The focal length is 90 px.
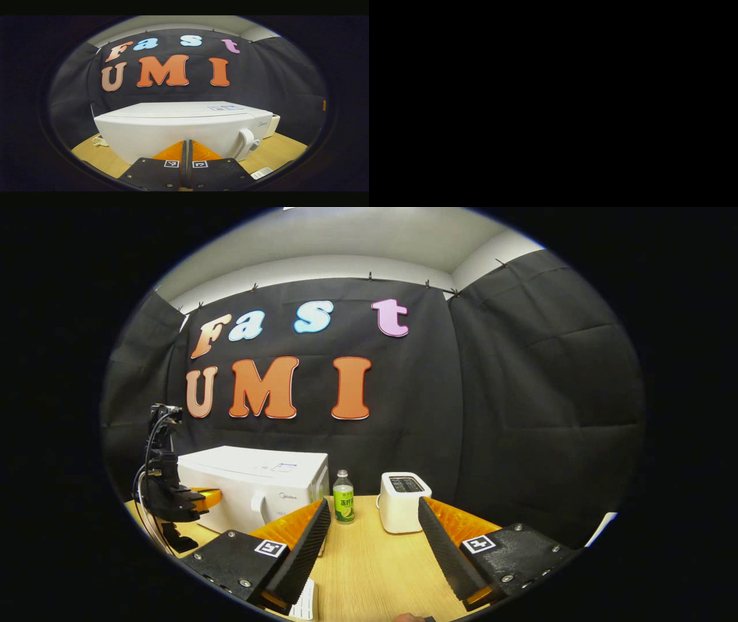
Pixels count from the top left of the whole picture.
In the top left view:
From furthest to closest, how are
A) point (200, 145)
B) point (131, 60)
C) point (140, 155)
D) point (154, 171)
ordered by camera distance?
1. point (131, 60)
2. point (140, 155)
3. point (200, 145)
4. point (154, 171)

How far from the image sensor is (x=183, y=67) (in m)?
0.578

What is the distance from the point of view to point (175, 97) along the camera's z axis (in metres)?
0.604

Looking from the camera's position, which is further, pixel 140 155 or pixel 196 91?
pixel 196 91

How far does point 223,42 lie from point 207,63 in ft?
1.046

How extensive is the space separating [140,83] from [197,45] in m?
0.538

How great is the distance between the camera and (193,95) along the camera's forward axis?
603 mm

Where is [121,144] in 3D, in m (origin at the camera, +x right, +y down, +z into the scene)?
(-0.138, 0.100, 0.152)

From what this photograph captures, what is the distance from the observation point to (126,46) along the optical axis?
55.3 cm

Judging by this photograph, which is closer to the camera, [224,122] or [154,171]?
[154,171]

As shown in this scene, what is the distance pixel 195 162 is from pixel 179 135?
0.071 metres

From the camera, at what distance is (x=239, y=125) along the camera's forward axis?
0.489ft

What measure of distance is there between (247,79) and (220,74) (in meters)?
0.255

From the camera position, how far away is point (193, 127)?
14.3 centimetres

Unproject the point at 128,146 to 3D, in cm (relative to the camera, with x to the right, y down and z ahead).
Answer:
(-12.0, 10.2, 15.4)

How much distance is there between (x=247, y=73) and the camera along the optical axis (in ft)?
1.920

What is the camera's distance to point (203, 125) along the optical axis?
14.3cm
